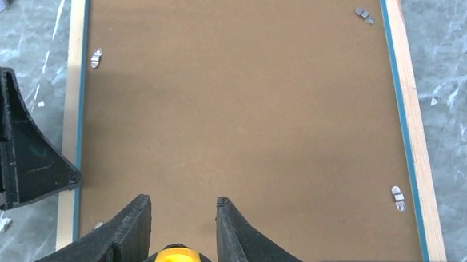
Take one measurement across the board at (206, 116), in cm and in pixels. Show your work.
Real size ≈ 34.2 cm
Edge pixels: (65, 116), (420, 116)
Size in pixels = 420 - 65 = 355 px
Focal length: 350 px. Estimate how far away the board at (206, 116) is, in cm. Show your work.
Distance from the camera = focal length * real size / size in pixels = 350 * 34.2 / 355 = 33.7 cm
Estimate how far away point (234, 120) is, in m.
0.334
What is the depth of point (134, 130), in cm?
33.8
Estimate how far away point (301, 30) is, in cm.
35.1
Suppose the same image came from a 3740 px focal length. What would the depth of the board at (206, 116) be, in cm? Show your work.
Distance from the camera = focal length * real size / size in pixels = 3740 * 34.2 / 355 = 360.3 cm
